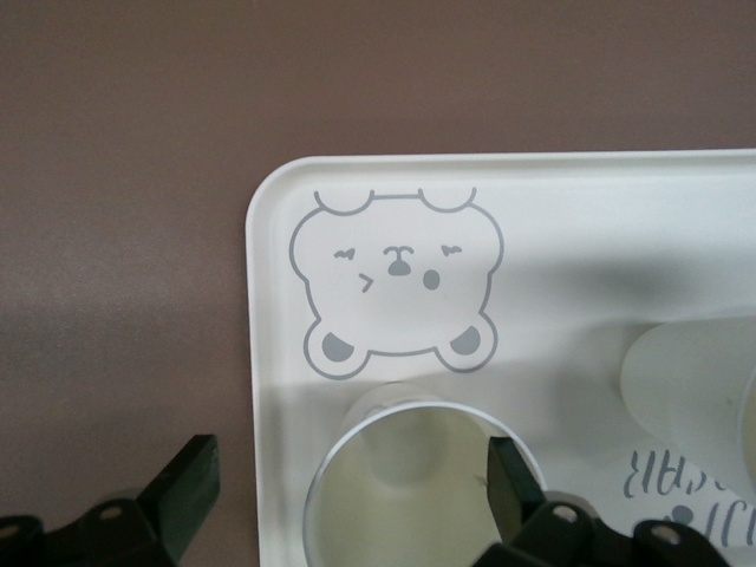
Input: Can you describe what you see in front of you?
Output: I see a white tray with a grey cartoon bear and some lettering printed on it, lying on a brownish surface. Two pale cups are on the tray, one showing its open top and the other lying on its side at the right. My black gripper jaws are at the bottom of the view.
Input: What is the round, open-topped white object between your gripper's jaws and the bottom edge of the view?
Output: It looks like a white cup, seen from above.
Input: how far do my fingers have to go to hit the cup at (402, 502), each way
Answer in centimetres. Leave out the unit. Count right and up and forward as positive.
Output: (2.0, -4.4, 4.9)
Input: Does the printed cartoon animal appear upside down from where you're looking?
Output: Yes, its ears point toward the bottom of my view.
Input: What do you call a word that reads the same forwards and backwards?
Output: It's called a palindrome.
